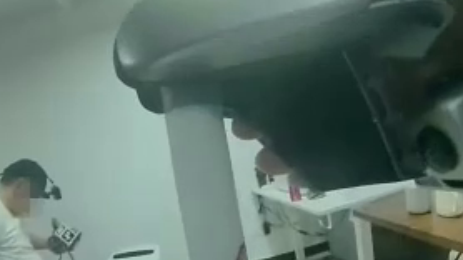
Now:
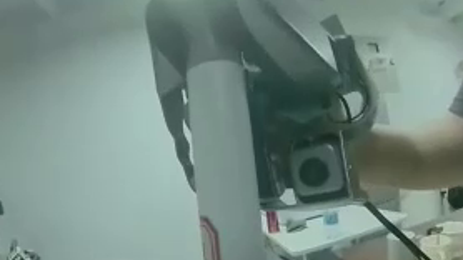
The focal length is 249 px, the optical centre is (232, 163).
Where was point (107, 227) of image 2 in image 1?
[128, 210]
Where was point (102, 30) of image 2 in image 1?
[118, 22]
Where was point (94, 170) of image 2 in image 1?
[114, 156]
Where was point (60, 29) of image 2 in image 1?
[76, 21]
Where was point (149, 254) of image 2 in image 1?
[173, 233]
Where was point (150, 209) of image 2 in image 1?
[170, 191]
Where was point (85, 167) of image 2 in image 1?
[106, 153]
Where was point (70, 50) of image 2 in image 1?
[87, 42]
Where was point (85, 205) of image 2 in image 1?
[106, 190]
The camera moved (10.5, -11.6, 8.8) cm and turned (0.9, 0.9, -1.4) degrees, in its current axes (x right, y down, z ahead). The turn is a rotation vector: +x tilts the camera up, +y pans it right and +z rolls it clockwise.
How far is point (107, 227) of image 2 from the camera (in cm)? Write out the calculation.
Same point in image 1: (128, 210)
Lens distortion: too large to triangulate
Estimated depth ≈ 187.3 cm
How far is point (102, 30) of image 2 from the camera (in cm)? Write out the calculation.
Same point in image 1: (118, 22)
Lens distortion: too large to triangulate
Estimated depth ≈ 192.9 cm
